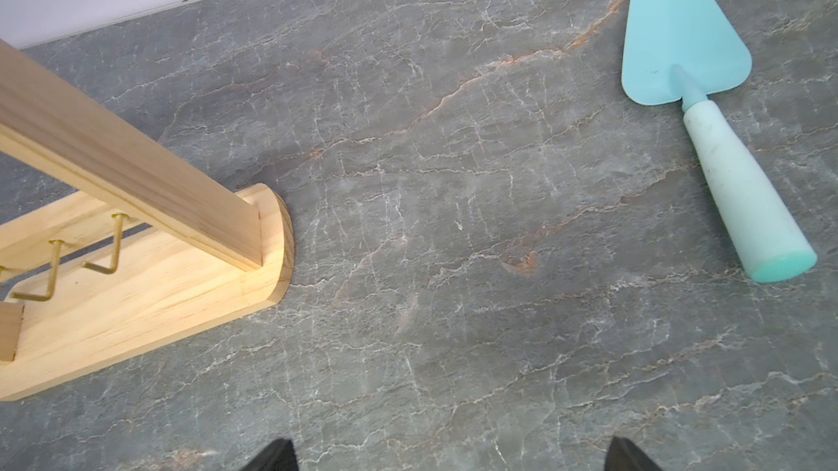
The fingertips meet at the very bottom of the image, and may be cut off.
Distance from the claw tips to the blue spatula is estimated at 23 cm.
